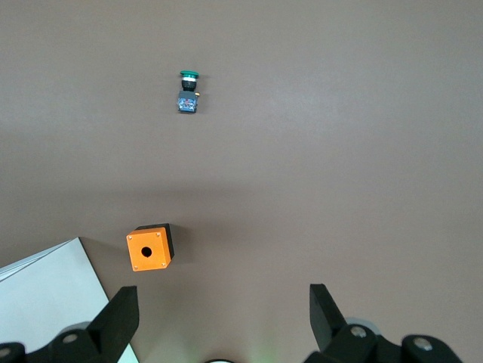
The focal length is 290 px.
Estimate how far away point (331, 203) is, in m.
0.629
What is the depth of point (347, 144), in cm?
60.9
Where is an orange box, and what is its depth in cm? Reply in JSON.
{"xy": [149, 243], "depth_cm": 58.8}
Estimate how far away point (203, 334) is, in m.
0.688
